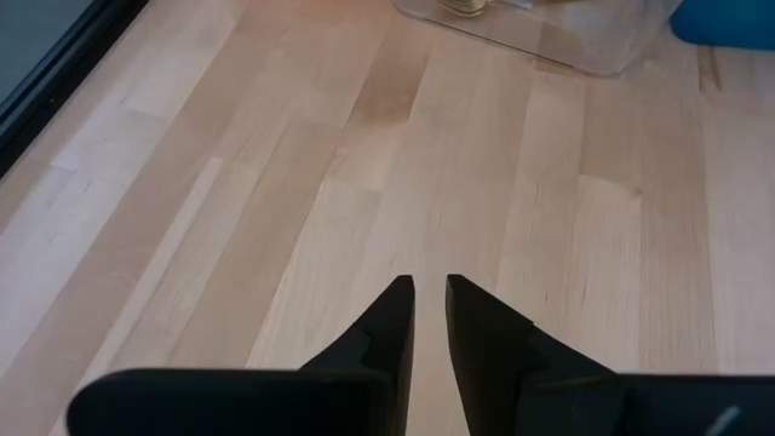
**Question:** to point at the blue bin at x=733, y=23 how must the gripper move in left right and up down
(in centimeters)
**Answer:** I'd say 27.8 cm right and 10.1 cm up.

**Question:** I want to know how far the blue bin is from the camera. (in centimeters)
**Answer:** Roughly 32.9 cm.

